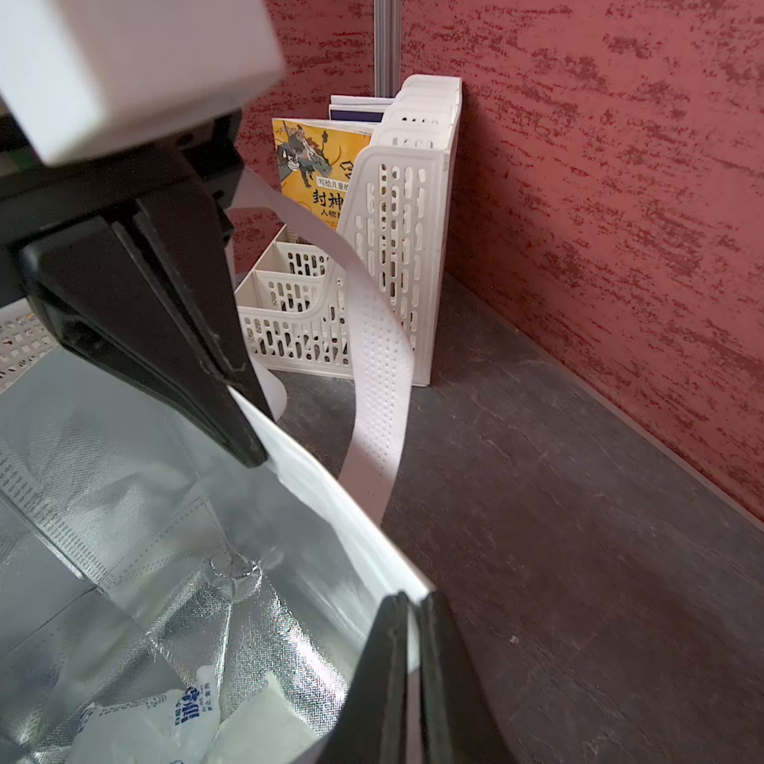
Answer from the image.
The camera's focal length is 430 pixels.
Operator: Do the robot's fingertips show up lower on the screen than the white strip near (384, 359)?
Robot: Yes.
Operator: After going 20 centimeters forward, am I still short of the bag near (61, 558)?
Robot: no
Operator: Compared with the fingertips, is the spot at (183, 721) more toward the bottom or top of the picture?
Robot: The spot at (183, 721) is closer to the bottom edge than the fingertips.
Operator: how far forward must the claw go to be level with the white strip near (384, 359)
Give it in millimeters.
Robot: That'd be 64 millimeters.
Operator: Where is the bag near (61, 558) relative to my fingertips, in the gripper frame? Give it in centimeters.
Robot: Measured from the fingertips in the gripper frame, the bag near (61, 558) lies 19.7 centimeters to the left, 10.7 centimeters down and 10.8 centimeters forward.
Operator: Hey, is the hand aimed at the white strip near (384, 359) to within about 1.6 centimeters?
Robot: no
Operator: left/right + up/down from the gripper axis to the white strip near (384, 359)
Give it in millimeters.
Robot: It's 9 millimeters to the left and 30 millimeters up.
